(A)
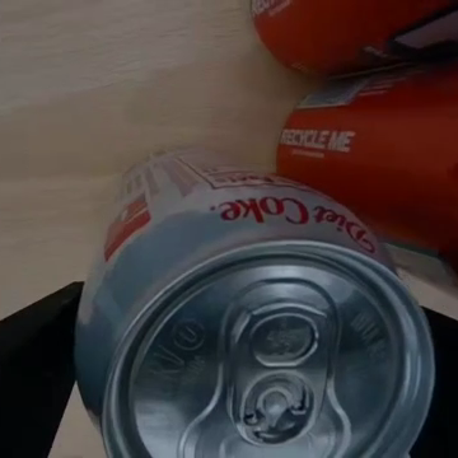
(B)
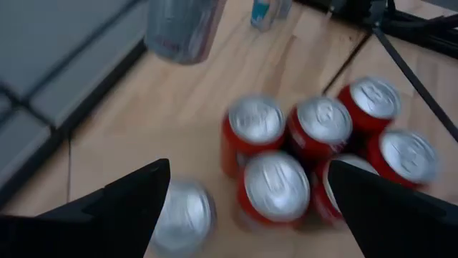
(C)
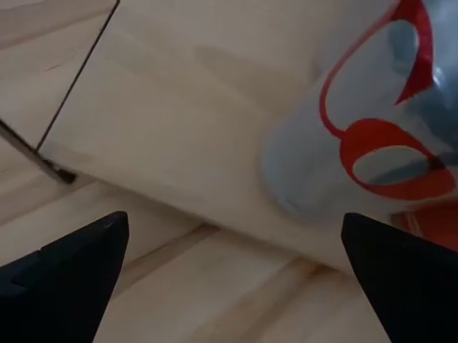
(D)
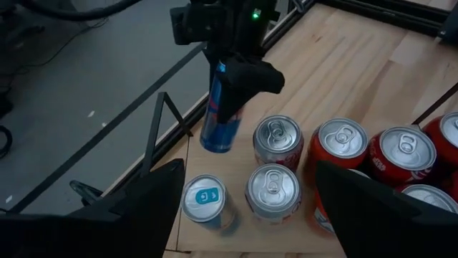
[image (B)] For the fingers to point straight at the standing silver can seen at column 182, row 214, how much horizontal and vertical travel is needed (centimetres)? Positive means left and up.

+4.7, -6.5

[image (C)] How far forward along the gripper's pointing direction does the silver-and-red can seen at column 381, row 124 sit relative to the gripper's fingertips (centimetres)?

0.6

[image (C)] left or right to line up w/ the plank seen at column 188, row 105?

left

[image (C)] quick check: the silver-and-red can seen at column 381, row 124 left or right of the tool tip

right

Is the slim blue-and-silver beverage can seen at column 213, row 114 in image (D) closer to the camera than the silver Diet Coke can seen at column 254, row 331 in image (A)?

no

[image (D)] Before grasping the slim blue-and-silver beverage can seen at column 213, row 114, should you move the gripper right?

no

